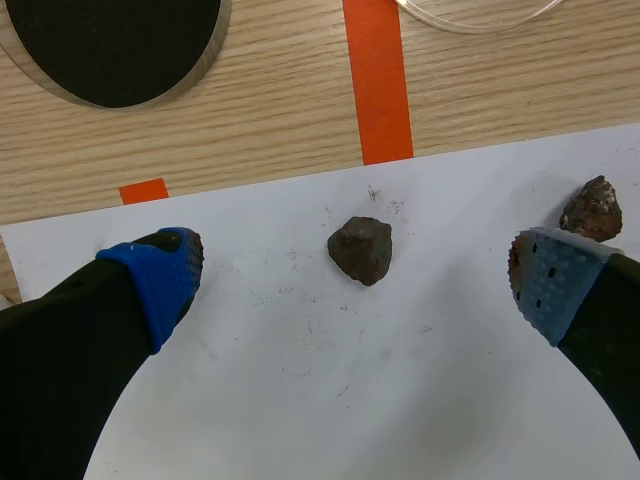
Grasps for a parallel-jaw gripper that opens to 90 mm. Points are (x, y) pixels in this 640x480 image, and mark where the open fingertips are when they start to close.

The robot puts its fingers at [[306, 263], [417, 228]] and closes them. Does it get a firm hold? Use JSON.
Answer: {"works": true}

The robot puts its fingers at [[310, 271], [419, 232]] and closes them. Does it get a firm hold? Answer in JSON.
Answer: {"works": true}

